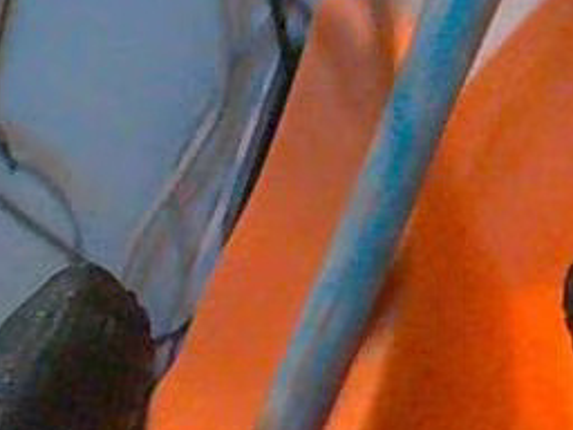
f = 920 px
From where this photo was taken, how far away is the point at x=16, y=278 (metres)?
Roughly 0.606 m.

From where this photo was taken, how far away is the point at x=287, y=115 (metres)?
Roughly 0.239 m.

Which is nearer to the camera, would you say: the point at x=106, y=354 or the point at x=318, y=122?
The point at x=106, y=354.

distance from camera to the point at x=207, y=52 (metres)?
Roughly 0.525 m.

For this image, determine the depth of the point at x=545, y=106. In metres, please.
Roughly 0.204 m.

